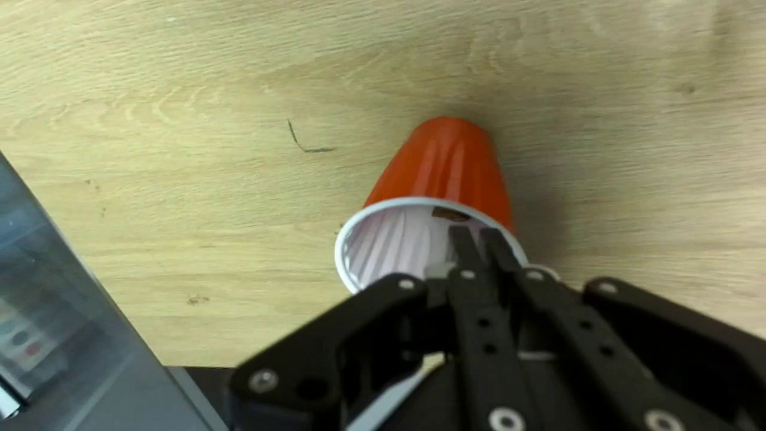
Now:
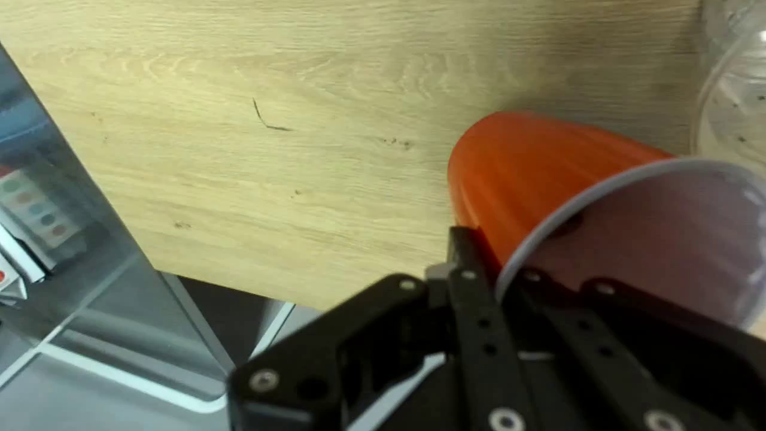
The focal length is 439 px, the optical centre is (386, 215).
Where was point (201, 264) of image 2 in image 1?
[221, 345]
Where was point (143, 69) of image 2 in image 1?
[153, 112]
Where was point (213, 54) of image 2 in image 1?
[239, 76]
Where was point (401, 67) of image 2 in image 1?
[468, 43]
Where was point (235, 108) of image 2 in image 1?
[265, 137]
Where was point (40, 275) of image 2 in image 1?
[15, 407]
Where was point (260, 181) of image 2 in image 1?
[295, 221]
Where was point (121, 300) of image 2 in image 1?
[117, 416]
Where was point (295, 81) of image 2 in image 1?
[339, 87]
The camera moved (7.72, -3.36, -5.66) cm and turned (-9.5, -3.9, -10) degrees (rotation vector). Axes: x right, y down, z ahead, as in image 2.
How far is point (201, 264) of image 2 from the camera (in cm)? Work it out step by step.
In image 1: (221, 345)
Lens distortion: small
With the camera's turn undone = (221, 345) rotated by (9.5, 3.9, 10) degrees = (246, 241)
Shift in x = 246 - 201 = 45 px
Pixels from centre = 246 - 386 = -140 px
Depth = (focal length * move right - pixels from centre * move ahead) / shift = (439 * 7.72 - (-140) * (-5.66)) / 45 = (3389.08 - 792.4) / 45 = 2596.68 / 45 = 57.7 cm
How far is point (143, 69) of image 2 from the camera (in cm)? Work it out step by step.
In image 1: (153, 112)
Lens distortion: small
With the camera's turn undone = (153, 112) rotated by (9.5, 3.9, 10) degrees = (205, -2)
Shift in y = -2 - 69 = -71 px
Pixels from centre = -2 - 215 = -217 px
Depth = (focal length * move down - pixels from centre * move ahead) / shift = (439 * (-3.36) - (-217) * (-5.66)) / (-71) = (-1475.04 - 1228.22) / (-71) = -2703.26 / (-71) = 38.1 cm
